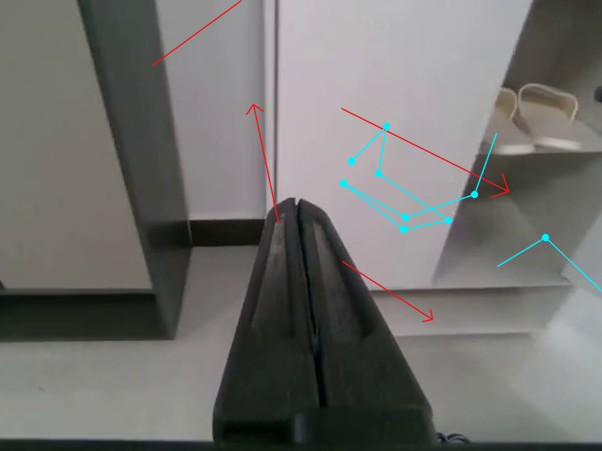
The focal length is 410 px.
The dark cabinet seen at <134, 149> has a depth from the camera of 491 mm.
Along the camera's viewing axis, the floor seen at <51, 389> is 607 mm out.
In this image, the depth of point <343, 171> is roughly 489 mm.
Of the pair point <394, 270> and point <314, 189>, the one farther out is point <394, 270>.
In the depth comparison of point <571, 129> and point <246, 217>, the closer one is point <571, 129>.
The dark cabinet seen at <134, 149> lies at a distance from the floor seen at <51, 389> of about 416 mm.
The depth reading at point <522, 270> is 667 mm.
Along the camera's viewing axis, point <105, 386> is 617 mm out.
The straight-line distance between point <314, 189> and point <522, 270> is 384 mm.
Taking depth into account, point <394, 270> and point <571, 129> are 302 mm apart.
